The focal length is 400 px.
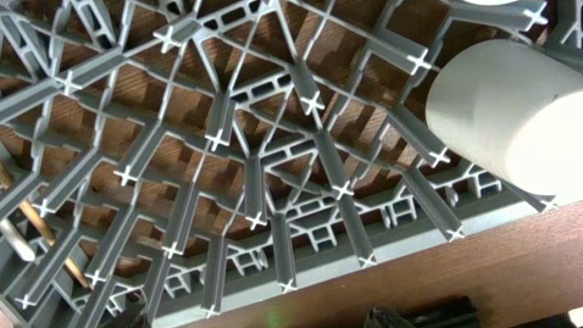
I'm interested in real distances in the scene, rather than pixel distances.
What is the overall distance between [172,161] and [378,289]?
0.226 metres

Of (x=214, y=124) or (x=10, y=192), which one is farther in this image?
(x=10, y=192)

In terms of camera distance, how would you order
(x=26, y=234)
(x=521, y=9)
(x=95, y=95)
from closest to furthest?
1. (x=521, y=9)
2. (x=95, y=95)
3. (x=26, y=234)

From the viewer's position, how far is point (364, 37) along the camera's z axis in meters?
0.258

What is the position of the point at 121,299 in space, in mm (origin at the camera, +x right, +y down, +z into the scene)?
(-154, 123, 342)

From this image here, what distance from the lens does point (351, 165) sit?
31.4cm

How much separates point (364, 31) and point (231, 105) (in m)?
0.096

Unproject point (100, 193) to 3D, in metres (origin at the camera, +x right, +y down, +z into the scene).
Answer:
(-0.152, 0.023, 0.303)

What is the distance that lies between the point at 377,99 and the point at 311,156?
6.2cm

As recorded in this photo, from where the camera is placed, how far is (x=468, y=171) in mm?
308

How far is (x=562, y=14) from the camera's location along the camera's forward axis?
271mm

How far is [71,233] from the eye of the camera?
294 mm

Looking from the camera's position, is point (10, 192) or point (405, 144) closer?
point (10, 192)

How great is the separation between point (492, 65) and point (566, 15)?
0.081 metres

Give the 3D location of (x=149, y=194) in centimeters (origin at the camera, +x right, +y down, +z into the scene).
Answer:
(-11.6, 2.5, 31.4)

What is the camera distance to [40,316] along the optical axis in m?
0.304

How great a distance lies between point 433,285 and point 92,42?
0.353 m

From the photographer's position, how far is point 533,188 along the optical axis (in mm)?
214

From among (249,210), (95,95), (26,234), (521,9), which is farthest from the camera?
(26,234)

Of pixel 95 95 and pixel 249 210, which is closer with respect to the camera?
pixel 249 210

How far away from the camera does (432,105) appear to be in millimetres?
267

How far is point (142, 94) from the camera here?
0.909 feet

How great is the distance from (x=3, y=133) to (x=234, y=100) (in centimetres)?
17.9
